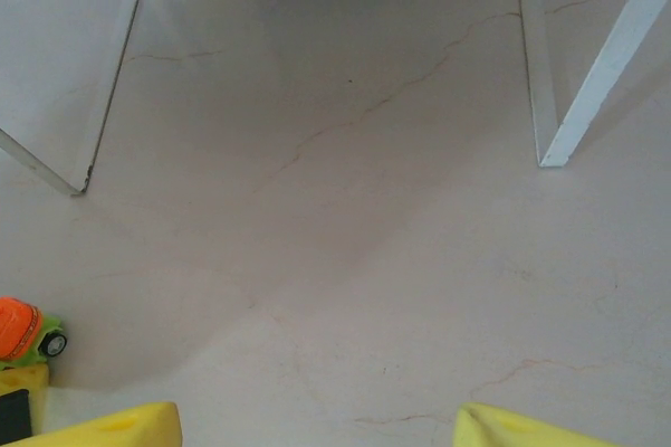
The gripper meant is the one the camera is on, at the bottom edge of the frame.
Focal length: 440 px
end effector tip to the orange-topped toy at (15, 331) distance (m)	0.191
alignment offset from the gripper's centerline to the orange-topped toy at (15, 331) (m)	left 0.149 and down 0.052
